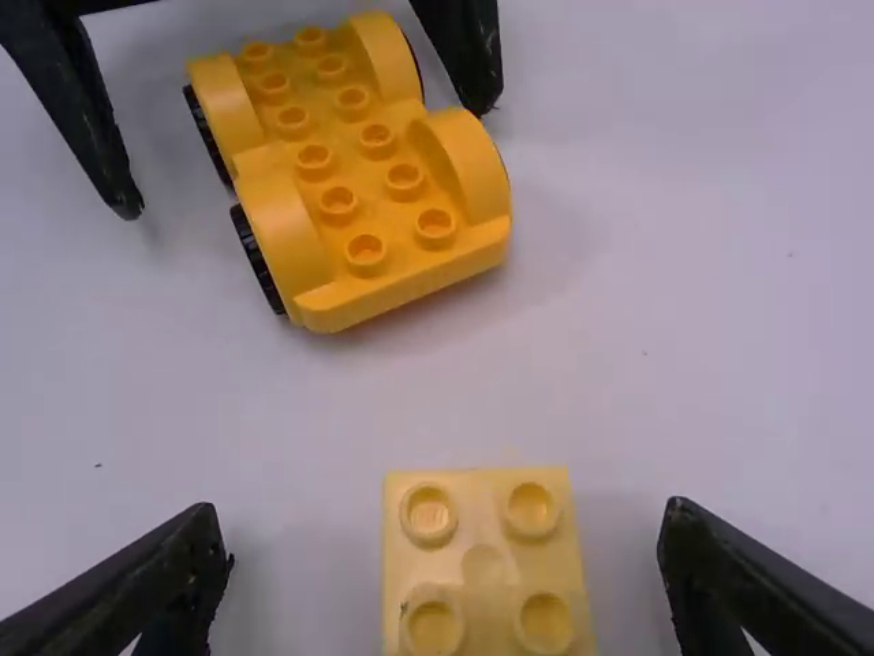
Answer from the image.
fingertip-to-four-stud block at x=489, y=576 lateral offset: 0.7 cm right
